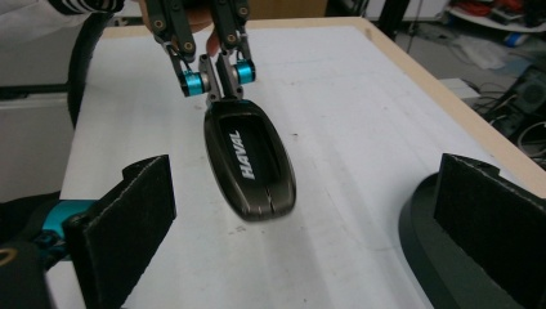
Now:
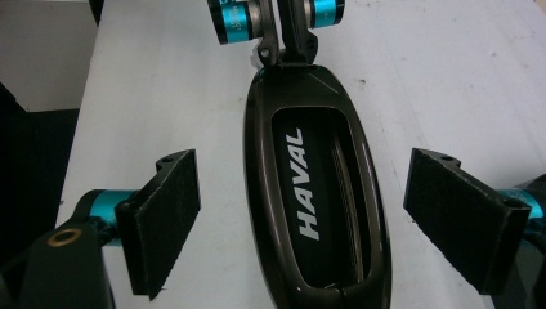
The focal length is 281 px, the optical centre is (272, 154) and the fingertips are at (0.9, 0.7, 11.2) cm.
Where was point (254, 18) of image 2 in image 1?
[204, 81]
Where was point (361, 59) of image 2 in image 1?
[292, 120]
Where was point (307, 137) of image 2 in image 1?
[242, 134]
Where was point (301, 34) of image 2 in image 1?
[233, 86]
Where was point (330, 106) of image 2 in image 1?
[252, 113]
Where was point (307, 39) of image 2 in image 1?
[236, 88]
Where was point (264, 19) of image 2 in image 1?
[211, 80]
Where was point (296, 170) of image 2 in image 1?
[237, 148]
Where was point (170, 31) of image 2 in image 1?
[140, 113]
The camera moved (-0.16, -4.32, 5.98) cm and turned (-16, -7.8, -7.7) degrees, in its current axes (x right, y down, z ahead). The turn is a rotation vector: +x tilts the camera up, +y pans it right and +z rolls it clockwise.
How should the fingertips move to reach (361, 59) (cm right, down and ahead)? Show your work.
In image 1: (292, 120)
Lens distortion: small
With the camera's turn undone = (292, 120) rotated by (16, 7.8, 7.7) degrees = (345, 40)
Parallax in y = 40 - 59 = -19 px
Pixels from centre = 40 - 154 = -114 px
Depth = (focal length · move down - pixels from centre · move ahead) / parallax = (281 · (-4.32) - (-114) · 5.98) / (-19) = (-1213.92 - (-681.72)) / (-19) = -532.2 / (-19) = 28.0 cm
Right of the camera = (x - centre x) · depth / focal length = (361 - 272) · 28.0 / 281 = 8.9 cm
Down from the camera = (y - centre y) · depth / focal length = (59 - 154) · 28.0 / 281 = -9.5 cm
From the fingertips = (right, down, depth) - fingertips = (8.9, -9.5, 28.0) - (0.9, 0.7, 11.2) = (8.0, -10.2, 16.8) cm
Is that point where the fingertips would close? no
